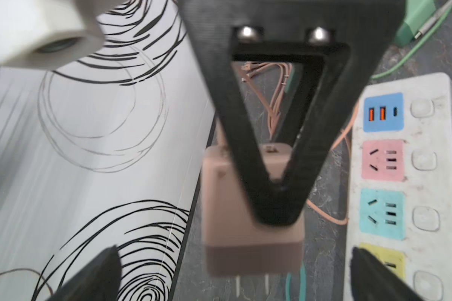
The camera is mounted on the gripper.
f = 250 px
How far do I shift left or right to line up with the white power strip near (x=405, y=190)? Answer: right 13.8 centimeters
I'd like the distance from the camera to the white power strip near (x=405, y=190). Answer: 20.5 centimeters
